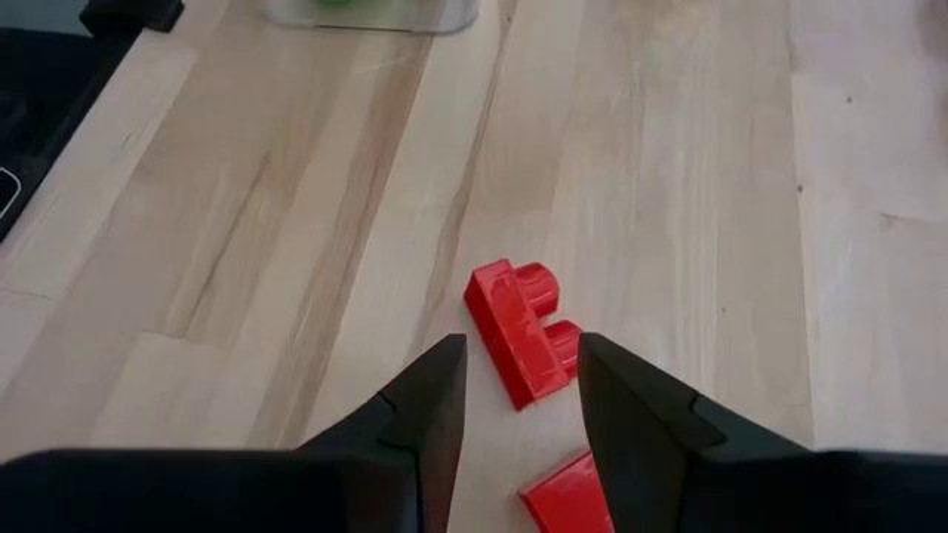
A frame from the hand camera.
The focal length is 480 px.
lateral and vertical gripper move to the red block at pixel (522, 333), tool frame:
0.3 inches to the right and 1.7 inches down
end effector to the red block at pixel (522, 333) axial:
3.5 inches
